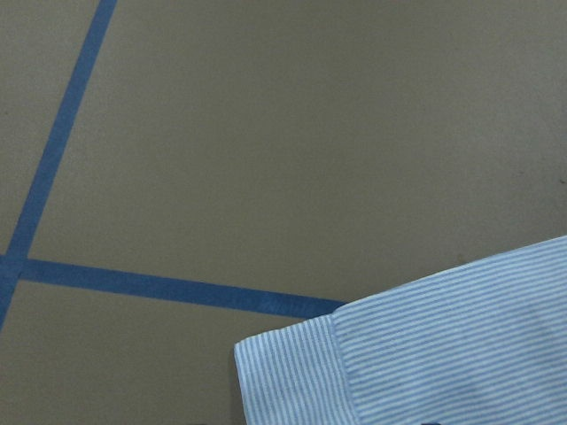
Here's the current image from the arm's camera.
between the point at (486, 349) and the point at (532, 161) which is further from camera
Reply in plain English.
In this photo, of the point at (486, 349) and the point at (532, 161), the more distant one is the point at (532, 161).
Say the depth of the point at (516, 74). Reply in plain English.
From the viewpoint of this photo, the point at (516, 74) is 22.8 centimetres away.
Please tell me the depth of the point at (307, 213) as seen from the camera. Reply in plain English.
The depth of the point at (307, 213) is 19.7 centimetres.
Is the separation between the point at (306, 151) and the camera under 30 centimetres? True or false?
true
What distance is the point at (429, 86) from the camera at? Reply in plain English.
From the lens, the point at (429, 86) is about 22.4 centimetres away.
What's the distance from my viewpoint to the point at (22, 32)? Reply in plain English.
From the viewpoint of this photo, the point at (22, 32) is 23.1 centimetres away.
